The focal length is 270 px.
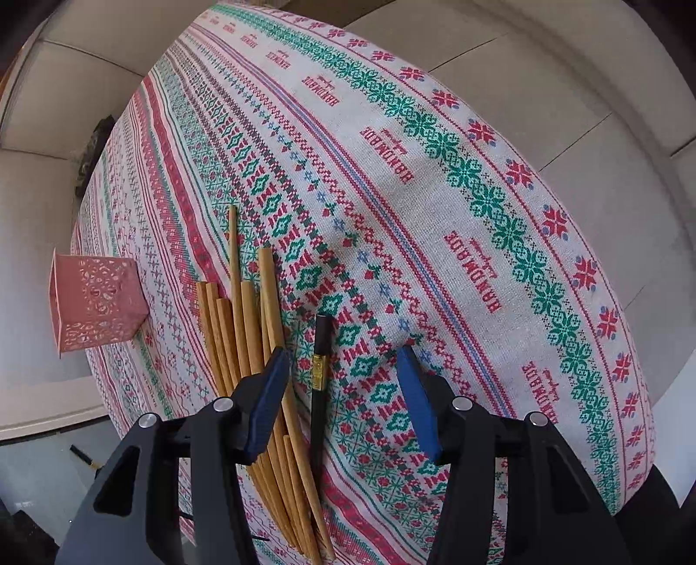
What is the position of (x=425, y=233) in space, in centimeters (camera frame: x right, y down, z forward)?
(3.7, -2.5, 11.6)

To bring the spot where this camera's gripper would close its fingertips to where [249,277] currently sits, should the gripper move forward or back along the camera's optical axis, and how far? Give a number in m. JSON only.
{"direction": "forward", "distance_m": 0.026}

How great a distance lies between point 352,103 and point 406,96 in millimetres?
32

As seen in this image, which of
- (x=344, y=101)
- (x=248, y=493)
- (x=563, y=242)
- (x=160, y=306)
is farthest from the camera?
(x=160, y=306)

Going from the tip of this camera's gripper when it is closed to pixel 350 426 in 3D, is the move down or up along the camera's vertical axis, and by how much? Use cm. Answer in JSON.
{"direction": "down", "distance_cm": 3.9}

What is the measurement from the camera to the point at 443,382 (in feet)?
0.29

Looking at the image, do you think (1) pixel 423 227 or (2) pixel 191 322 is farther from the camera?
(2) pixel 191 322

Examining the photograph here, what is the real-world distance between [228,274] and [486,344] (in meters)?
0.15

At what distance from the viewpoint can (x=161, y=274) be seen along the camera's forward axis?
7.88 inches

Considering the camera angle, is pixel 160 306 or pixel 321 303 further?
pixel 160 306

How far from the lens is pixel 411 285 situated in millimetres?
120

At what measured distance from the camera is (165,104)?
8.28 inches

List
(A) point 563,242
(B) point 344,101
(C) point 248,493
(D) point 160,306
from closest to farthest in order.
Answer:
(A) point 563,242
(B) point 344,101
(C) point 248,493
(D) point 160,306

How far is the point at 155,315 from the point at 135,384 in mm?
124

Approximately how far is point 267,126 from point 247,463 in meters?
0.18

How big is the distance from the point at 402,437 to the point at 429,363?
43 millimetres

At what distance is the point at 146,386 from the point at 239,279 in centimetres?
20.4

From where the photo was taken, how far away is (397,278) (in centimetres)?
12.2

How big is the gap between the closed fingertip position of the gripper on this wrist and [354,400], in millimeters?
23

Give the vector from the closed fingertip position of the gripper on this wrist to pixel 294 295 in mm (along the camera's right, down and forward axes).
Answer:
(-27, -33, 12)

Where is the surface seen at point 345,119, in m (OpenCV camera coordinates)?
(0.001, -0.094, 0.129)

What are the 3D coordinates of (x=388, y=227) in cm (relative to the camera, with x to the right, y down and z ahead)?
(2.1, -2.8, 12.3)

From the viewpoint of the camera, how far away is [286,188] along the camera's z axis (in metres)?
0.14

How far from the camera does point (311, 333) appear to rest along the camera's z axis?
0.463 feet

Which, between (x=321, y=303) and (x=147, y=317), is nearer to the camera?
(x=321, y=303)

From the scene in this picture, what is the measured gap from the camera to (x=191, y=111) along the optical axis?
190 mm

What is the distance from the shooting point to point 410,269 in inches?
4.71
